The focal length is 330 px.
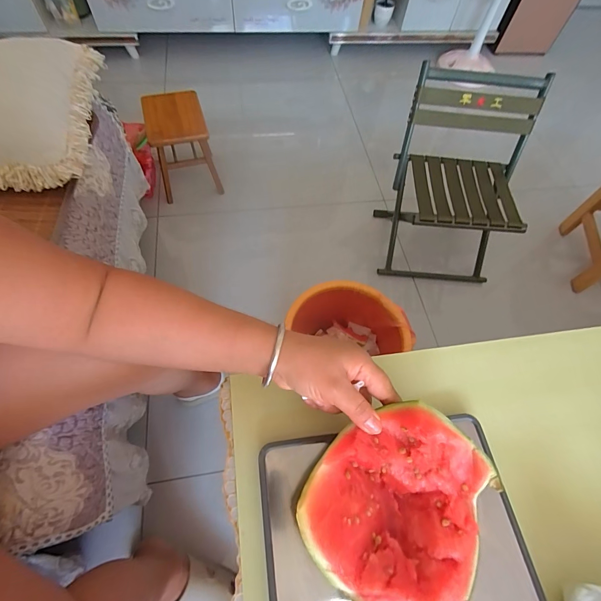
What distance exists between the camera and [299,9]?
1499 mm

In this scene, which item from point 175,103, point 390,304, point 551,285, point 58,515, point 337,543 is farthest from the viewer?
point 551,285

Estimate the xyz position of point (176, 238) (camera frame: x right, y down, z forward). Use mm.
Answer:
(-442, -222, 1192)

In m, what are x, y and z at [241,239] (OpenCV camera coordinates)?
(-0.219, -0.226, 1.230)

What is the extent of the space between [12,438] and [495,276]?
161.2 cm

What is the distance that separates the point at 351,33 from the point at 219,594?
2236 millimetres

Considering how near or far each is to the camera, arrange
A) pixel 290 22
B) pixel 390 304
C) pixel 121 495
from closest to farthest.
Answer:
pixel 121 495 < pixel 390 304 < pixel 290 22

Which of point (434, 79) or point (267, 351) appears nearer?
point (267, 351)

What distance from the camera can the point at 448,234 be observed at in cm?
131.6

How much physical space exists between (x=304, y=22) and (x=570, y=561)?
201.2 centimetres

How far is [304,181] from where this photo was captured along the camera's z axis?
1.25 m

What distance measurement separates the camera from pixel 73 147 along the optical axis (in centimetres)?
55.5

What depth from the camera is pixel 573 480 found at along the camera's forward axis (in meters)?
0.37

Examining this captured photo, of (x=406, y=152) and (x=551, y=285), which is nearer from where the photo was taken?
(x=406, y=152)

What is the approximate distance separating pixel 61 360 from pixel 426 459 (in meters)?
0.39

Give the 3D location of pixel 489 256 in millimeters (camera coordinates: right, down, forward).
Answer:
(830, -194, 1464)

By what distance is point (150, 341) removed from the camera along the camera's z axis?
327 millimetres

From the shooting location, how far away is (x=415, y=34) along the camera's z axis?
1752mm

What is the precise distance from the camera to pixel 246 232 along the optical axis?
1223mm

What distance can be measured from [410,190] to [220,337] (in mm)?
1165

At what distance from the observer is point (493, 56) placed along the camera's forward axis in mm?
1876

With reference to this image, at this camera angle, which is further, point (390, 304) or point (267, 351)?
point (390, 304)

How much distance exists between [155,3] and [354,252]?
4.306ft
